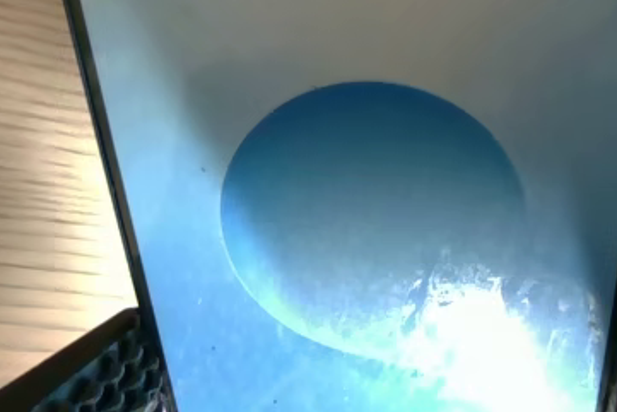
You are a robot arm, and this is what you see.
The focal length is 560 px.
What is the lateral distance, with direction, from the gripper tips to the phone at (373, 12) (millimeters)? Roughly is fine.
The side-to-side move that centers the gripper on the phone is 1 mm to the left.
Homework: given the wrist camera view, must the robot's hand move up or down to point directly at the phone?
For the fingers to point right at the phone, the wrist-cam view says move up.
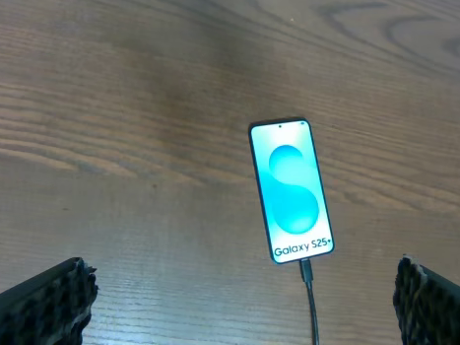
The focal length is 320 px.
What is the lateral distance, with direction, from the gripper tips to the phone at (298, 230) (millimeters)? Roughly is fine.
The side-to-side move that centers the gripper on the phone is 57 mm to the right.
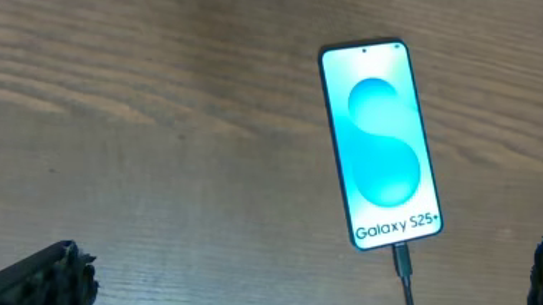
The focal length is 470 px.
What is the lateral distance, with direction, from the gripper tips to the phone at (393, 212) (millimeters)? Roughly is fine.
The side-to-side move that centers the gripper on the phone is 59 mm to the right.
